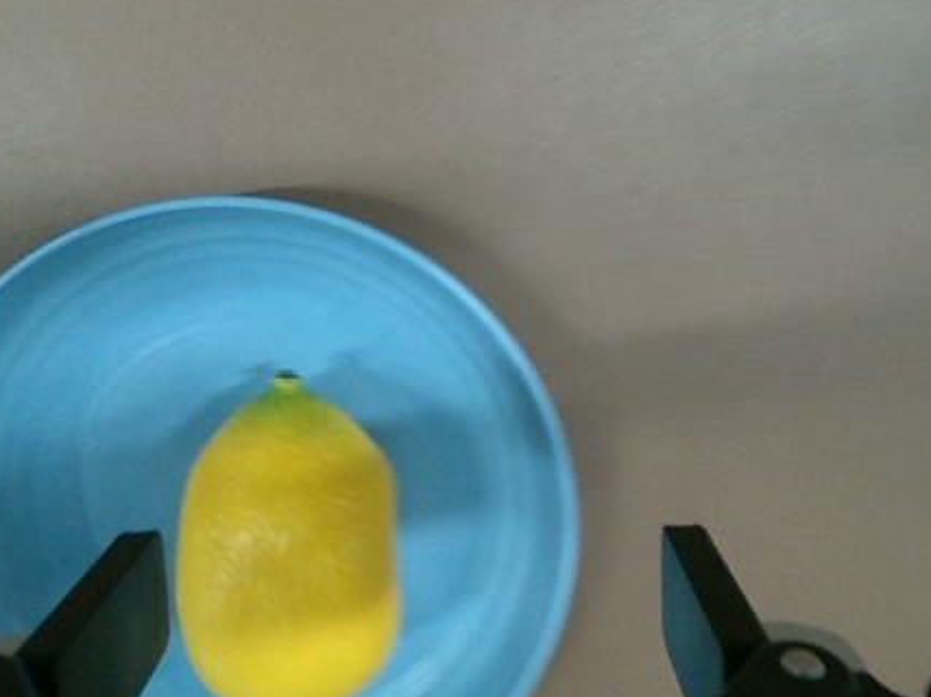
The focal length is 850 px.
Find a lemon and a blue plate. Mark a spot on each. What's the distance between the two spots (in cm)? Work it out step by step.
Lemon: pixel (291, 558), depth ≈ 20.9 cm
Blue plate: pixel (31, 358), depth ≈ 24.9 cm
Difference across the image ≈ 9.6 cm
Depth difference = 24.9 - 20.9 = 4.0 cm
Total distance = √(difference across the image² + depth difference²) = √(9.6² + 4.0²) = 10.4 cm
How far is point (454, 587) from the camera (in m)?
0.263
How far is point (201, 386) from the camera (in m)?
0.260
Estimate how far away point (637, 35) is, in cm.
25.7
